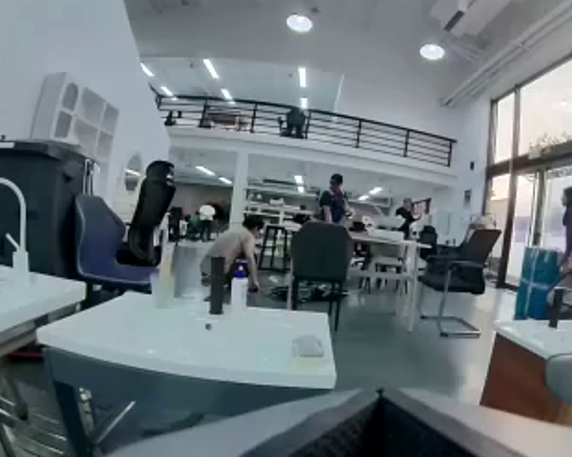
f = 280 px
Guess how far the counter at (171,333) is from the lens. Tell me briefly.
Roughly 2.3 ft.
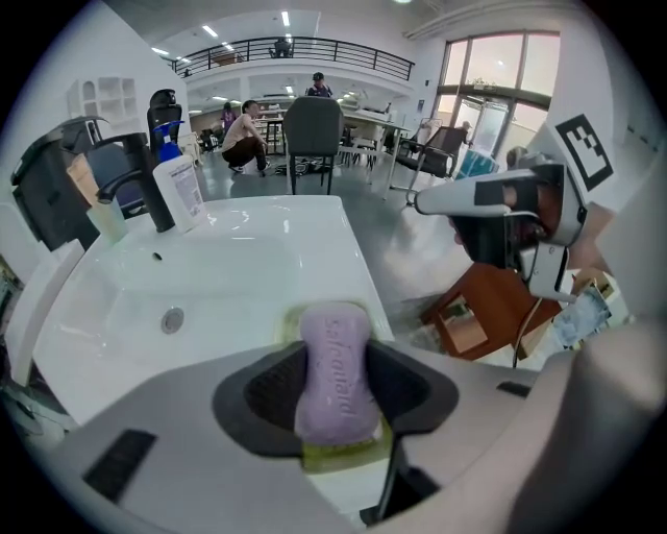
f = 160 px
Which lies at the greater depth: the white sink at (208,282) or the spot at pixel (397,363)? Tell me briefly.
The white sink at (208,282), I'd say.
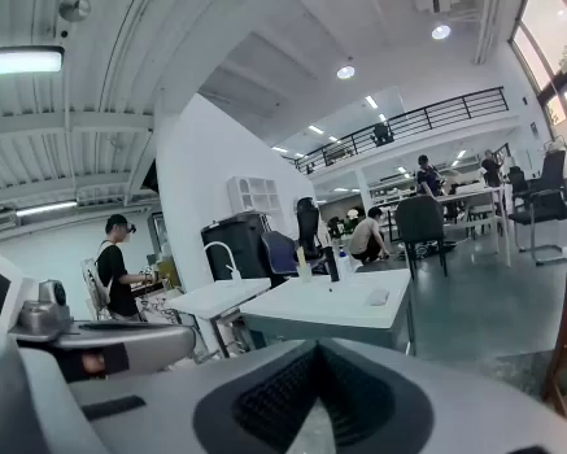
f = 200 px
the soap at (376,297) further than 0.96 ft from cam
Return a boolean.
True
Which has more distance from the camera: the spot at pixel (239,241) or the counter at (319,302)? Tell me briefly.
It's the spot at pixel (239,241).
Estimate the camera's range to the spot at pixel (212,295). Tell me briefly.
4.0 ft, roughly.
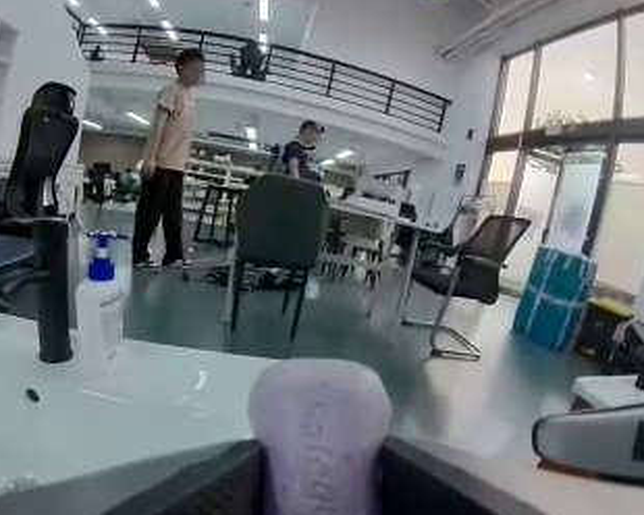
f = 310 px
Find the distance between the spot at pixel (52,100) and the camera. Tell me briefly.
It's 4.0 ft away.
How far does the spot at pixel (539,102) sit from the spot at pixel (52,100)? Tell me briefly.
The distance is about 18.8 ft.
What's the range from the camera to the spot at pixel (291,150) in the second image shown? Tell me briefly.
The depth is 3.1 ft.
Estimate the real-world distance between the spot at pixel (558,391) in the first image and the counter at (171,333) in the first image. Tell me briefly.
Estimated: 2.5 ft.
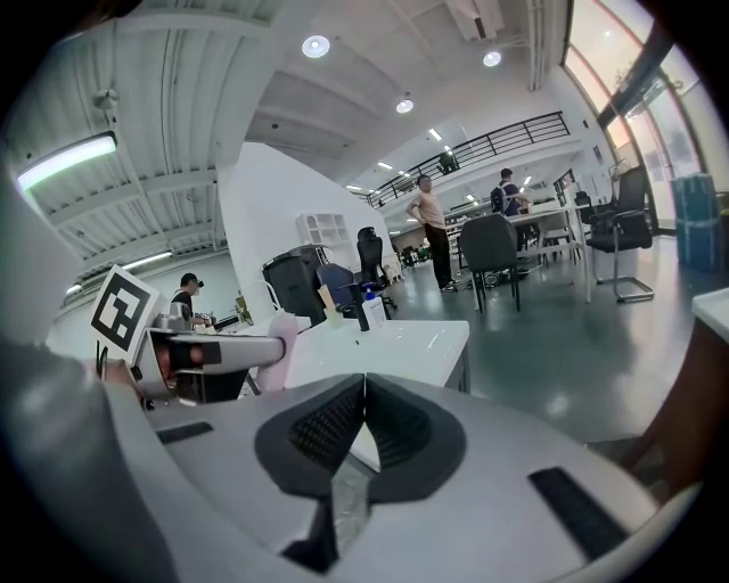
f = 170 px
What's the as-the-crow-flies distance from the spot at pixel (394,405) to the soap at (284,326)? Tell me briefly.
0.5 ft or so.
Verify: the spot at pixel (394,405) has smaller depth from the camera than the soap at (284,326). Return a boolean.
True
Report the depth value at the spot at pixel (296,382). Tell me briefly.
The spot at pixel (296,382) sits about 1.3 ft away.
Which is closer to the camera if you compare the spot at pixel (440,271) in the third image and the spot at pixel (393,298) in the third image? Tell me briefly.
That would be the spot at pixel (393,298) in the third image.
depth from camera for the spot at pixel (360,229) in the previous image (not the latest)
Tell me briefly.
8.8 ft, roughly.
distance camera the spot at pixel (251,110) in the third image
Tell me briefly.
19.8 ft.
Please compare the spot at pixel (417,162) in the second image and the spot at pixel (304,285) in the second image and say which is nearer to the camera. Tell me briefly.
The spot at pixel (304,285) in the second image, by the look of it.
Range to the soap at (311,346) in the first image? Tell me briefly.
It's roughly 2.0 ft from the lens.
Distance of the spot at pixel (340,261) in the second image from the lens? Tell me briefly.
Looks like 0.6 ft.
